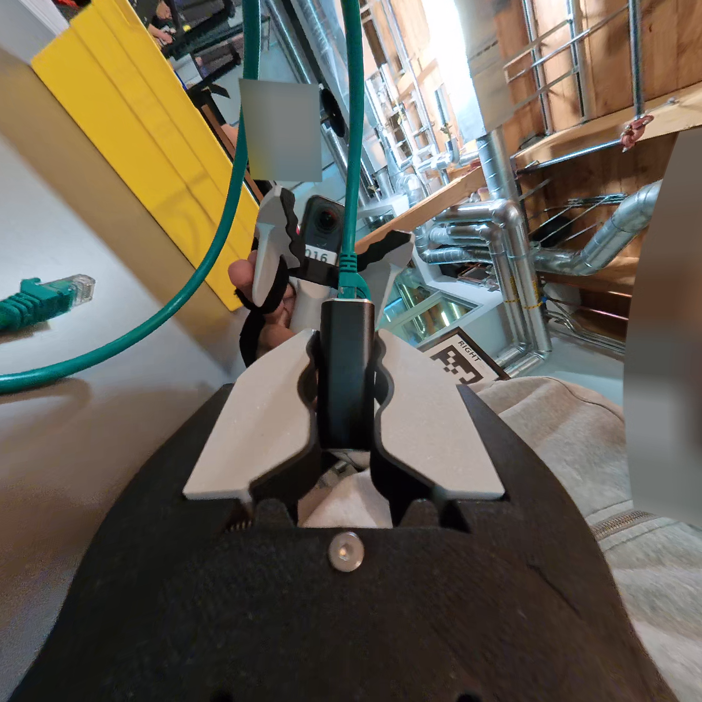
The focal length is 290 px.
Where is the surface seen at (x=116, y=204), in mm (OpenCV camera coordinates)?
(-206, -129, 259)

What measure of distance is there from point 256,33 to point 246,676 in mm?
182

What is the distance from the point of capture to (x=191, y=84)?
3.753 m

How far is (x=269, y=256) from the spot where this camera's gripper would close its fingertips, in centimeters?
7.7

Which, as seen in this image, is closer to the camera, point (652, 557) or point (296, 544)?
point (296, 544)

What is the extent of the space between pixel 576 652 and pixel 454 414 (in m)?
0.048

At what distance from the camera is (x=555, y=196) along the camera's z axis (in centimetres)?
300.9

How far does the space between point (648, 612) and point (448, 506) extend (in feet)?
0.794

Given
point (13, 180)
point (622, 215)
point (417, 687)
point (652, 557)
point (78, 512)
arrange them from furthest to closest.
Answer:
1. point (622, 215)
2. point (652, 557)
3. point (13, 180)
4. point (78, 512)
5. point (417, 687)

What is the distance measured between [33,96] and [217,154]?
133 millimetres

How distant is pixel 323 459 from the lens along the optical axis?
1.280 ft

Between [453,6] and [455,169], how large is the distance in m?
1.591

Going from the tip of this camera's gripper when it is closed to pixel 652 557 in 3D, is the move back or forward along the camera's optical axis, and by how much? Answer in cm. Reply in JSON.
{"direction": "forward", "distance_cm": 6.0}

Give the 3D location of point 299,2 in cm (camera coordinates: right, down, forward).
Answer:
(-69.5, -471.7, 398.5)

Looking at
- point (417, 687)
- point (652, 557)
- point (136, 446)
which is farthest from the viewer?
point (652, 557)

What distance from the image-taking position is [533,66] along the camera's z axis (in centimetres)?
242.8

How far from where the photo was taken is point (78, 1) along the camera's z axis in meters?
2.084

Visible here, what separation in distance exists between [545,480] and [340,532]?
1.84 inches

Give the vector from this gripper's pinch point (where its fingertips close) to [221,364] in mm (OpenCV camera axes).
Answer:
(-115, 21, 121)

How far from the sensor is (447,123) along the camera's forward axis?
261.9 centimetres

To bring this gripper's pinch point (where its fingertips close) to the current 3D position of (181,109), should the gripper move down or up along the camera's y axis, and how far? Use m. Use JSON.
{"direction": "up", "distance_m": 0.220}

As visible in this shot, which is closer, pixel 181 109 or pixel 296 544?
pixel 296 544

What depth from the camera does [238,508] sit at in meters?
0.062

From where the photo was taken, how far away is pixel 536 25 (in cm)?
234.8

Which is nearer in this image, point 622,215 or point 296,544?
point 296,544

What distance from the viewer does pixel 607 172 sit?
2.469 metres

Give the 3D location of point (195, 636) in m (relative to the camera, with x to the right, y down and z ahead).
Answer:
(-0.022, 0.040, 0.041)
